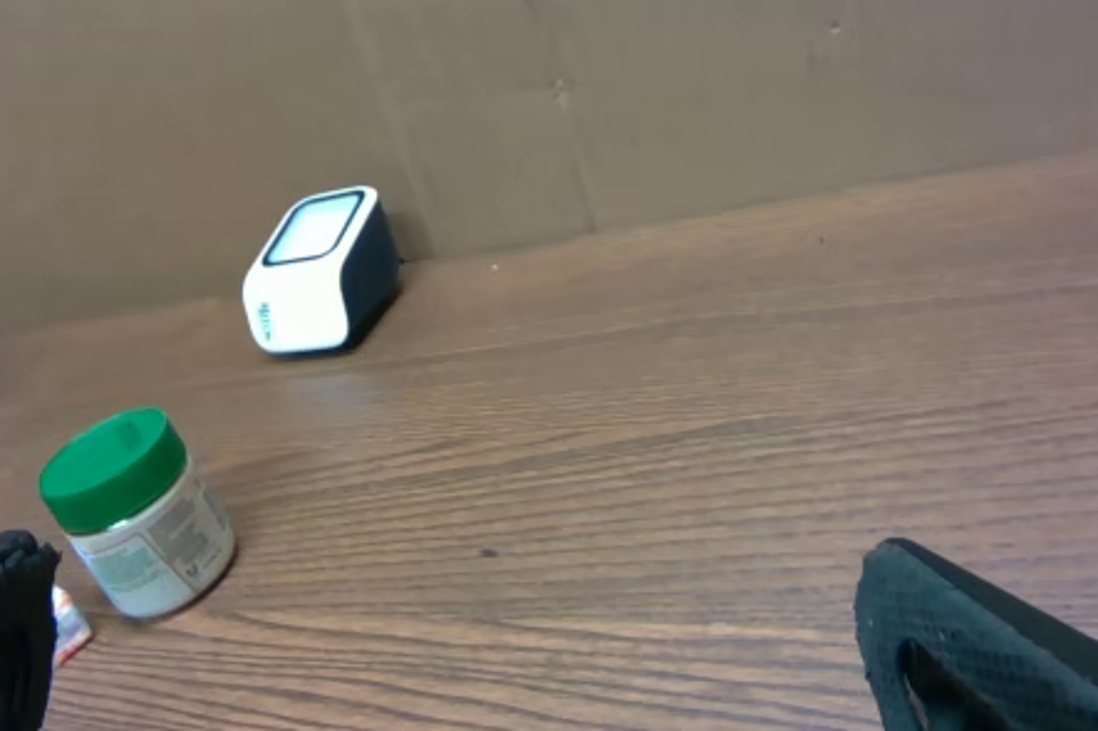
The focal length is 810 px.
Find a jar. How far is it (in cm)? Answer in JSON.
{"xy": [140, 511], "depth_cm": 37.1}
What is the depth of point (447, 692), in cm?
30.5
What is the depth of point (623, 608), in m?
0.314
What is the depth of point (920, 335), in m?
0.402
